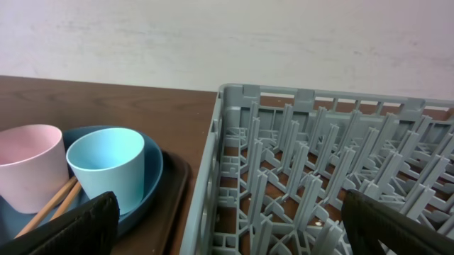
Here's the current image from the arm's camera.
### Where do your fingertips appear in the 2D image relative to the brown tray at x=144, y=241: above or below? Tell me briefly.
In the 2D image, the fingertips are above the brown tray at x=144, y=241.

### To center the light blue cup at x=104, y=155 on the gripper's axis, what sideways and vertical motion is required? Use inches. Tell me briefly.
Shift 5.8 in left and 3.0 in down.

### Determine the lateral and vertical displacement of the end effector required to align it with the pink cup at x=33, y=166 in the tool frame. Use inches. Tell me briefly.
Move the gripper 7.5 in left and 2.4 in down.

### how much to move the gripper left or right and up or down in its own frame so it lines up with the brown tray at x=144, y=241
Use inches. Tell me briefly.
It's 3.4 in left and 5.7 in down.

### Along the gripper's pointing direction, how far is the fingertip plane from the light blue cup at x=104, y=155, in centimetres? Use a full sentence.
Ignoring sideways offset, the light blue cup at x=104, y=155 is ahead of the fingertips along the tool axis by 16.6 cm.

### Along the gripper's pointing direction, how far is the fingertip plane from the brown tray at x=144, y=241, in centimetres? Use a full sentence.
For the fingertips to be even with the brown tray at x=144, y=241, the arm must advance 10.1 cm.

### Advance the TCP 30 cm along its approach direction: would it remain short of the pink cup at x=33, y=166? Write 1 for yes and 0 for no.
0

